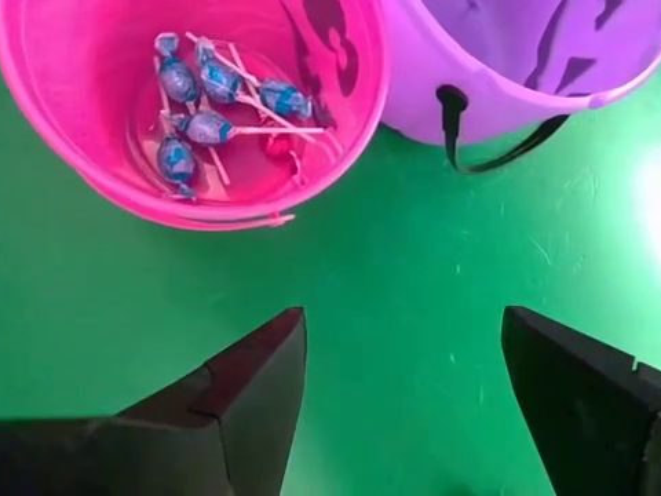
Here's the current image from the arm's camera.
How big is the sideways gap from the hand to the lollipop at 179,87, and which way? Left by 12.0 cm
My hand camera: how far up or down to the lollipop at 179,87 from my aim? Up by 5.4 cm
How far does the arm still need to advance before the fingertips are even with the lollipop at 179,87? 17.9 cm
